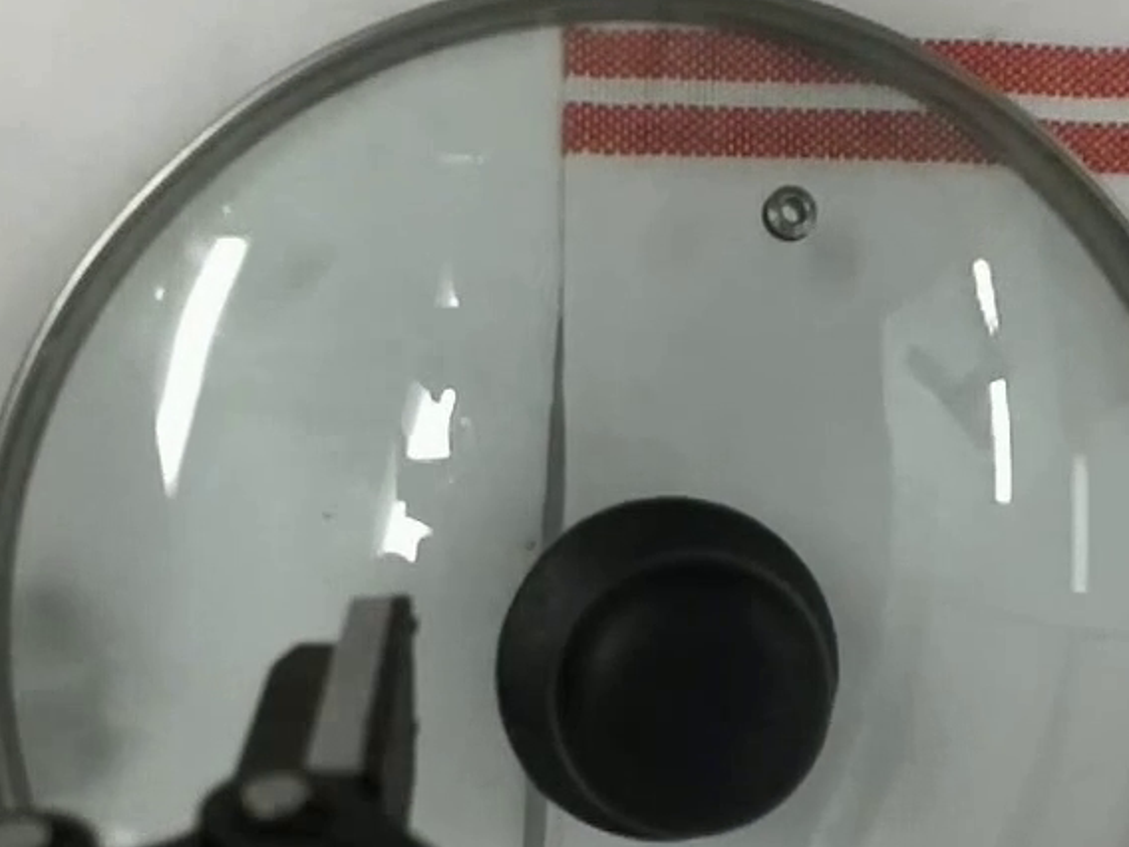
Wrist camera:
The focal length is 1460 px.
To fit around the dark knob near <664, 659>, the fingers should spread 57 mm.
